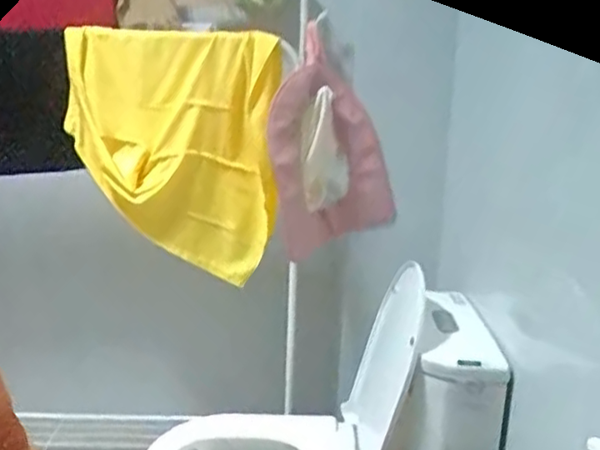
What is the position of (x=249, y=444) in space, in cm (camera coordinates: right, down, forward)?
(-12.0, 52.2, 151.0)

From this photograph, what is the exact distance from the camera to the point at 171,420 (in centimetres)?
185.5

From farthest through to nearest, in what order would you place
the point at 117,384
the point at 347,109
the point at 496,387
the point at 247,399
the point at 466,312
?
1. the point at 117,384
2. the point at 247,399
3. the point at 347,109
4. the point at 466,312
5. the point at 496,387

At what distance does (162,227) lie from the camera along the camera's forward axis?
158.7 cm

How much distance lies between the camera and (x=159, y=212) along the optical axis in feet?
5.166

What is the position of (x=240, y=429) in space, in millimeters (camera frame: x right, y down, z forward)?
(-145, 497, 1543)

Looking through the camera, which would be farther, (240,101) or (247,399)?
(247,399)

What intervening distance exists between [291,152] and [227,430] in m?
0.696

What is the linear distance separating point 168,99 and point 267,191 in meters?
0.306

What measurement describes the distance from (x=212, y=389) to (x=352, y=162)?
0.869 m

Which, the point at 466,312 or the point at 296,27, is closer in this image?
the point at 466,312

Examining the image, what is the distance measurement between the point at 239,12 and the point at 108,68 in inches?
13.14

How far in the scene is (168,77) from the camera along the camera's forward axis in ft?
4.726

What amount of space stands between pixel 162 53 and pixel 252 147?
29.0cm

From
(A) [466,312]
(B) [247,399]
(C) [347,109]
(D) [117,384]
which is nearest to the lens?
(A) [466,312]

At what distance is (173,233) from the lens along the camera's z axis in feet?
5.203

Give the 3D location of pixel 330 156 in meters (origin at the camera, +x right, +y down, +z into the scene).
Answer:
(0.069, -0.156, 1.440)

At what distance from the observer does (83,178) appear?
2157 millimetres

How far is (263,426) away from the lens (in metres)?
1.545

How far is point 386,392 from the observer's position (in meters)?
1.454

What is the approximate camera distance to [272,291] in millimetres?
1704

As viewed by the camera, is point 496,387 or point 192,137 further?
point 192,137

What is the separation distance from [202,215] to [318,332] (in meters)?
0.418
